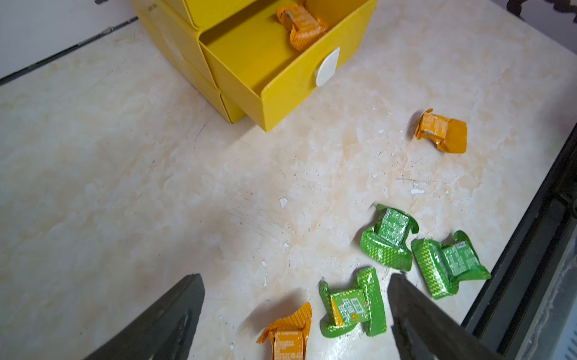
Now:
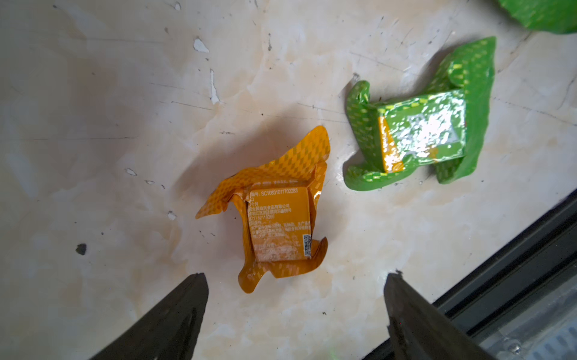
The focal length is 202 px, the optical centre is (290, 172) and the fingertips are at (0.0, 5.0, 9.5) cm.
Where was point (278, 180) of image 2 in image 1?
[289, 327]
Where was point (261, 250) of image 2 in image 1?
out of view
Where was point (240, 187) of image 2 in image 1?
[271, 329]
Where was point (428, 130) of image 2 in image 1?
[351, 306]
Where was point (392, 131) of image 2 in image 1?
[336, 306]
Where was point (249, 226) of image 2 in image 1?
[274, 353]
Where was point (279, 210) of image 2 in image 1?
[288, 344]
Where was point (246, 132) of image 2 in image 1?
[276, 300]
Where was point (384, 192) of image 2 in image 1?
[342, 340]
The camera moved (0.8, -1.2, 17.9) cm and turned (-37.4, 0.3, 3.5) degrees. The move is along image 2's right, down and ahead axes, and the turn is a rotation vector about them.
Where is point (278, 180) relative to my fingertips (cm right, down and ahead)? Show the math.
In image 1: (289, 327)
Lens distortion: small, but non-square pixels can throw off triangulation
Estimated depth ≈ 10.2 cm
Right of the camera = (x − centre x) × depth / focal length = (278 − 290) × 10.2 / 202 = -0.6 cm
Down from the camera = (y − centre y) × depth / focal length = (180 − 172) × 10.2 / 202 = 0.4 cm
Offset = (right, down, depth) − fingertips = (-0.6, 0.4, 10.2) − (0.0, 5.0, 9.5) = (-0.6, -4.6, 0.7) cm
Is that point where the fingertips would close? no
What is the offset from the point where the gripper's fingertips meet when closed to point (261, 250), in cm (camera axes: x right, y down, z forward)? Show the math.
In image 1: out of view, so can't triangulate
Estimated depth ≈ 11.0 cm
Right of the camera ≈ -1.6 cm
Down from the camera ≈ 4.0 cm
Offset = (right, down, depth) − fingertips = (-1.6, 4.0, 11.0) − (0.0, 5.0, 9.5) = (-1.6, -1.0, 1.5) cm
Is that point where the fingertips would close? no
